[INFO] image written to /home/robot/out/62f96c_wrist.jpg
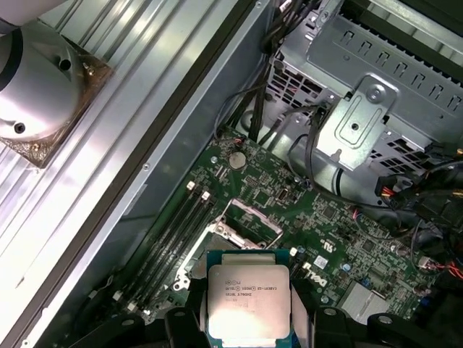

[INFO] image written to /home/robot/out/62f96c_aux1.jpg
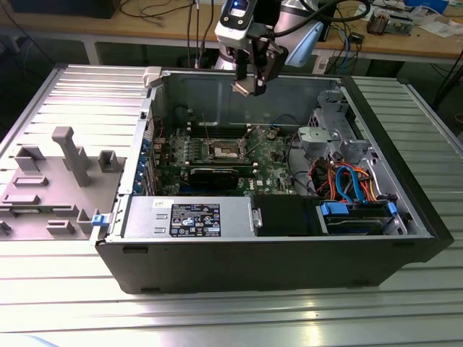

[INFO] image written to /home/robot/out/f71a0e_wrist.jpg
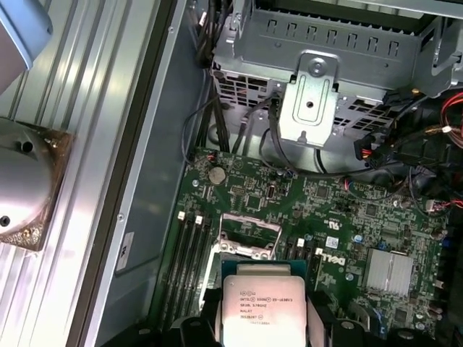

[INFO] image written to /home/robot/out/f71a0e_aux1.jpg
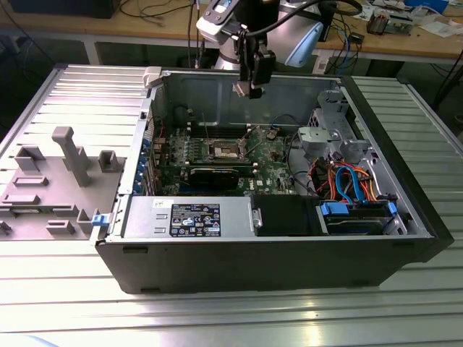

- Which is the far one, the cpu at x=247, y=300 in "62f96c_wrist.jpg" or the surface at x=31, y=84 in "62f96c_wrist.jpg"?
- The surface at x=31, y=84 in "62f96c_wrist.jpg".
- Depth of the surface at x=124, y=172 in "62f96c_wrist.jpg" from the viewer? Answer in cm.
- Approx. 19.0 centimeters.
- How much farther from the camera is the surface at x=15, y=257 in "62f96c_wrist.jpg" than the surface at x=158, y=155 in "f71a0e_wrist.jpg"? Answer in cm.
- 10.5 centimeters.
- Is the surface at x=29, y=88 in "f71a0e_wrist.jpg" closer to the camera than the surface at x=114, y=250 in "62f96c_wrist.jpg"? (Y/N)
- N.
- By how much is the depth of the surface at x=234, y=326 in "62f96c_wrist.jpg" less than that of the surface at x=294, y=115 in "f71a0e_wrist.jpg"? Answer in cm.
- 11.5 centimeters.
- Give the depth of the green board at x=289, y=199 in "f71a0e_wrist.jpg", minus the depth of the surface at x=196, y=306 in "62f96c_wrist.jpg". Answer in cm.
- 21.2 centimeters.
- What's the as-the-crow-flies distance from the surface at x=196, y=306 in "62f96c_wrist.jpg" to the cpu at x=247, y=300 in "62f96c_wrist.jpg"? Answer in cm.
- Approx. 3.4 centimeters.
